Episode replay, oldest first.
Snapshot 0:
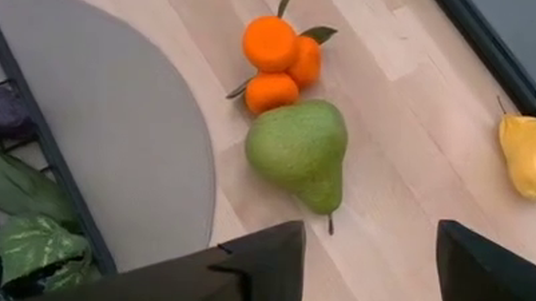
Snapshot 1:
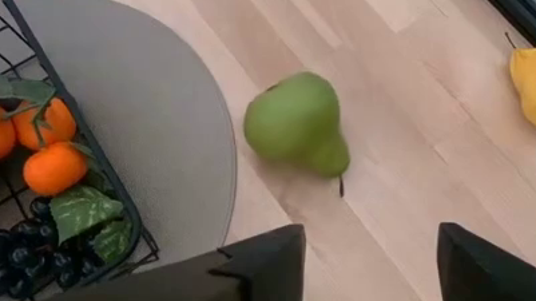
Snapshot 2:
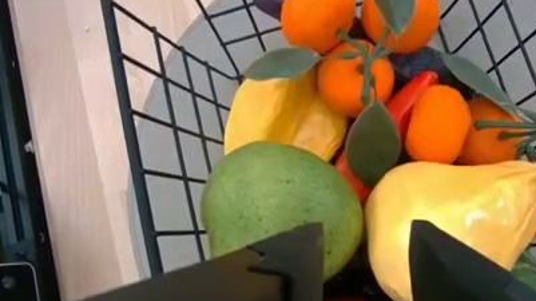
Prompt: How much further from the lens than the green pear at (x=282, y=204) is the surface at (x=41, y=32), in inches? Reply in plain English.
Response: My estimate is 7.9 inches.

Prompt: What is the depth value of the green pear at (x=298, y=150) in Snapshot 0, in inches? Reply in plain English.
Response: Maybe 12.3 inches.

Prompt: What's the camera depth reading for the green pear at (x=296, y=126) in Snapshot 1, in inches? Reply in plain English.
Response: About 13.4 inches.

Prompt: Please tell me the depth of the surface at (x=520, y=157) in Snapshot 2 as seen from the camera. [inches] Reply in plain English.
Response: It's roughly 8.5 inches from the lens.

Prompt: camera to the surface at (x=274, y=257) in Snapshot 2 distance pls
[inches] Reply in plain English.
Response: The camera is 3.2 inches from the surface at (x=274, y=257) in Snapshot 2.

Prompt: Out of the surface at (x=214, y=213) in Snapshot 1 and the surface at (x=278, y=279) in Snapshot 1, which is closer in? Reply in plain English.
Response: Should be the surface at (x=278, y=279) in Snapshot 1.

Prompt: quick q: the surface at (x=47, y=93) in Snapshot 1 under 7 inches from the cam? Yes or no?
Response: no

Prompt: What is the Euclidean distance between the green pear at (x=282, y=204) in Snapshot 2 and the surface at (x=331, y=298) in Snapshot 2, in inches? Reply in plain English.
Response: 2.5 inches

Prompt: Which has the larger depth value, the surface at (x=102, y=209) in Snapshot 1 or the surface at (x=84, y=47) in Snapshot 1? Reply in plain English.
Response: The surface at (x=84, y=47) in Snapshot 1, I'd say.

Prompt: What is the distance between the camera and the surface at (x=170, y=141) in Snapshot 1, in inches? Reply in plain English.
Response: About 16.0 inches from the camera.

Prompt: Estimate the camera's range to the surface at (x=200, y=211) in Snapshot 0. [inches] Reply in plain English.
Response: It's about 14.2 inches away.

